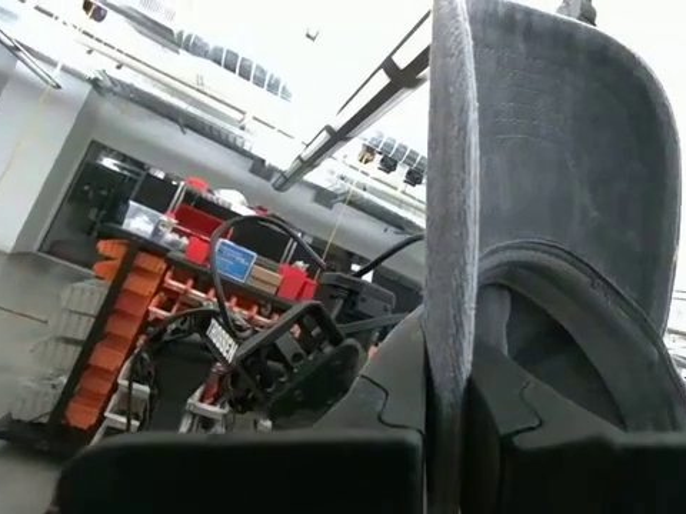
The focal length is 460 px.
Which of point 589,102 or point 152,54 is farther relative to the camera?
point 152,54

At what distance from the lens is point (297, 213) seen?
18.120 feet

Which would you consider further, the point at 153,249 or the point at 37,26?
the point at 37,26

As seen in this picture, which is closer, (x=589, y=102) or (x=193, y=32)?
(x=589, y=102)

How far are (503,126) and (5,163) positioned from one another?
6322mm

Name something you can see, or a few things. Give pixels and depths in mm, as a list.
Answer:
- hat (552, 214): 147 mm

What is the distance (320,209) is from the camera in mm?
5554

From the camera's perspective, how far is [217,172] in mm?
5542

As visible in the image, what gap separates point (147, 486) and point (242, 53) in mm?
4811

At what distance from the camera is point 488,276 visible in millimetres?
140

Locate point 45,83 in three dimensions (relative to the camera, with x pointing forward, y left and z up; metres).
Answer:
(5.314, 3.248, 1.901)

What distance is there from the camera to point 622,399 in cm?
13.2

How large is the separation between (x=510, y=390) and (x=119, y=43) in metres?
5.52

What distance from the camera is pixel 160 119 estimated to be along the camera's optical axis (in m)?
5.56

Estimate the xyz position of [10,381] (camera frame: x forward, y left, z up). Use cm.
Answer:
(307.3, 209.0, -79.2)

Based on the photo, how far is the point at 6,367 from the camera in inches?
127.81

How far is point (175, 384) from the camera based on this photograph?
622 mm

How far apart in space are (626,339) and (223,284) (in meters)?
2.22
